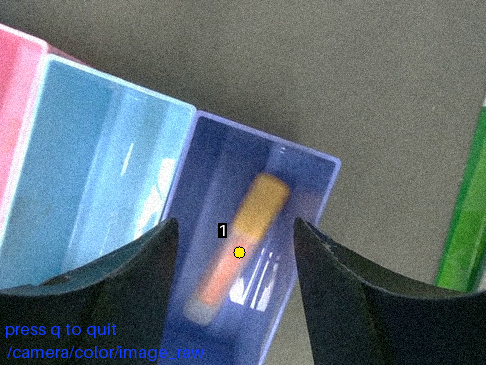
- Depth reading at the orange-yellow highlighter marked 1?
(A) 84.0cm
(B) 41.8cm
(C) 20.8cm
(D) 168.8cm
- (C) 20.8cm
